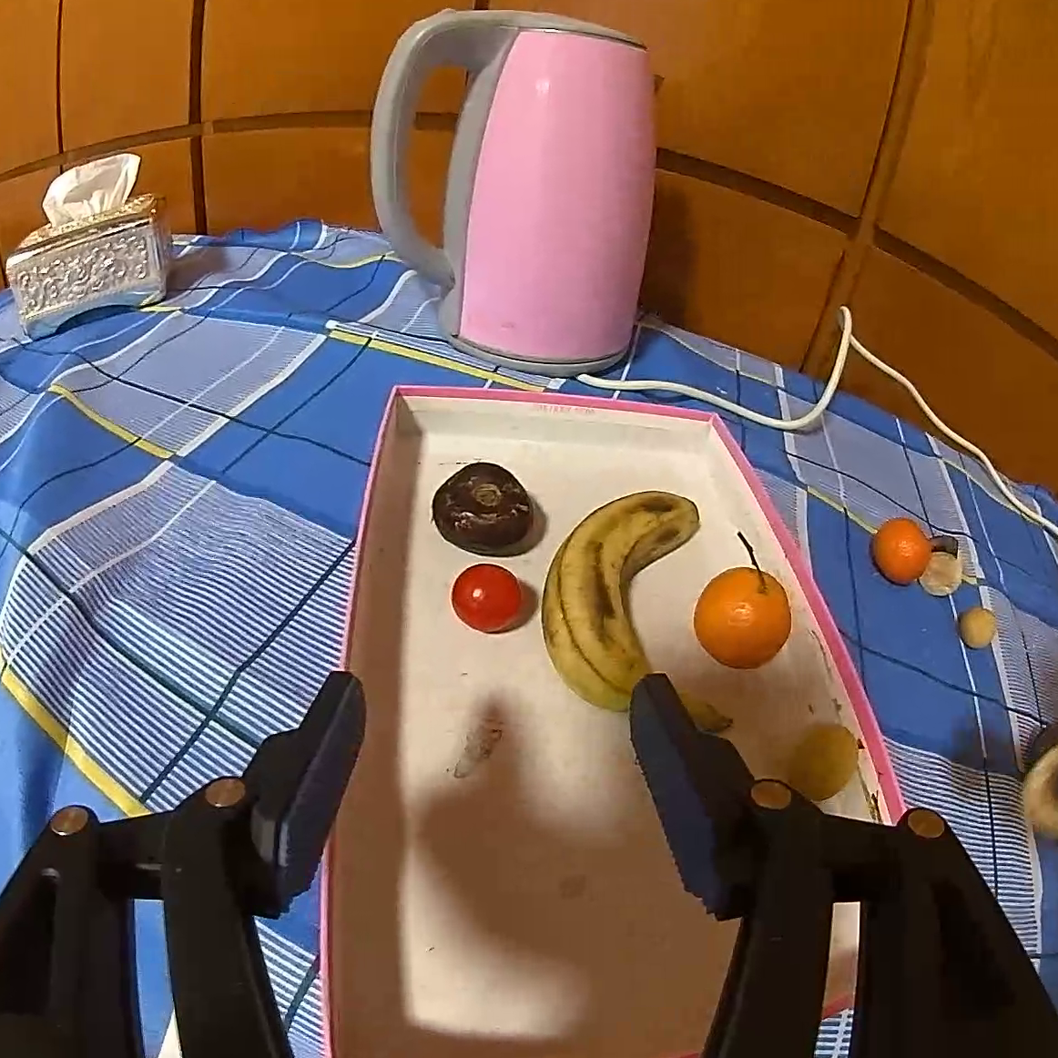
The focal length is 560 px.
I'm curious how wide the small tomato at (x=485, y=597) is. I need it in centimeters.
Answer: 2.8 cm
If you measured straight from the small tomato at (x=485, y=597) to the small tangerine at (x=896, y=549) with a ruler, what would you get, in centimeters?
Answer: 24.0 cm
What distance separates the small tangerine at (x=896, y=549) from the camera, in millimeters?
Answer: 260 mm
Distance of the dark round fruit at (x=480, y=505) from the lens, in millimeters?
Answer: 234 mm
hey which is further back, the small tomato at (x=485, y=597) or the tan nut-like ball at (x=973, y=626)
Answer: the tan nut-like ball
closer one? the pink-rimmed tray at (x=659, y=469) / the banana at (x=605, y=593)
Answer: the banana
